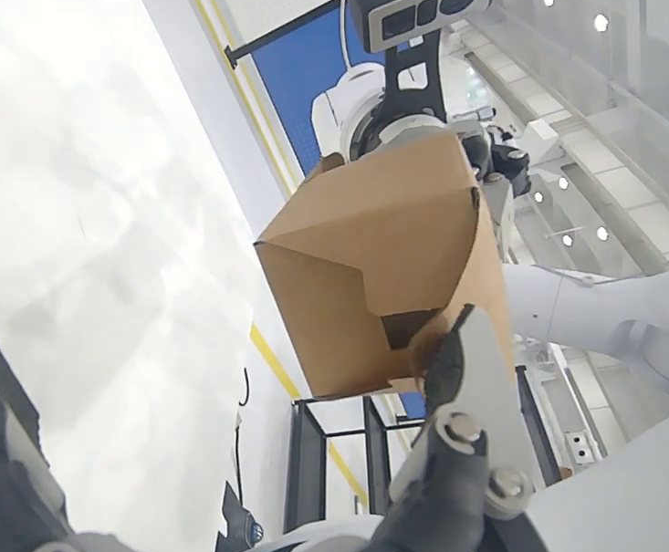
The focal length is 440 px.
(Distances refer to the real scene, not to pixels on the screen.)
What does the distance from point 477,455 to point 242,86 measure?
10.279 ft

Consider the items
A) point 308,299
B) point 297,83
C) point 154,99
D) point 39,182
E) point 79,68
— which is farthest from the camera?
point 297,83

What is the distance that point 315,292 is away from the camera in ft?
0.552

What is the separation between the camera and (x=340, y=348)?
177mm

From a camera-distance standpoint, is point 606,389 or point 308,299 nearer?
point 308,299

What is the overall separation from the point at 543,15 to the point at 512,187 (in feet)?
23.828

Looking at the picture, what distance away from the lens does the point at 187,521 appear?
14.22 inches

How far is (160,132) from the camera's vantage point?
471 mm

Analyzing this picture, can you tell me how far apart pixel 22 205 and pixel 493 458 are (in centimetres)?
29.4

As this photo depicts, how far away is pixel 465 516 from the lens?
0.074 meters

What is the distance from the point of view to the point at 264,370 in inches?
85.19

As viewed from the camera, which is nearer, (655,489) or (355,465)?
(655,489)

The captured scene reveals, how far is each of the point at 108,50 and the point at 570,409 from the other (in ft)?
18.007

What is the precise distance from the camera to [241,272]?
24.98 inches

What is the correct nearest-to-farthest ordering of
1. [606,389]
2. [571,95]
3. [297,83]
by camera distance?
[297,83] → [606,389] → [571,95]

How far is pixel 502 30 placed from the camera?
6.784m

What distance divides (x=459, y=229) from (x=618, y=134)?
6685 mm

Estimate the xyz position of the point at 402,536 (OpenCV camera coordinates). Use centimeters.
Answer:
(1.0, 3.9, 6.8)

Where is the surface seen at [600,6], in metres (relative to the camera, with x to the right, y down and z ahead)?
(2.872, -2.929, 5.391)

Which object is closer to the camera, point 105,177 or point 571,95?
point 105,177

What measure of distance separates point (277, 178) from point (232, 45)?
99.8 cm

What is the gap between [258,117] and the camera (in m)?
3.022

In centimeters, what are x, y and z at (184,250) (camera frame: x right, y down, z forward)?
(-16.4, -2.9, 46.8)
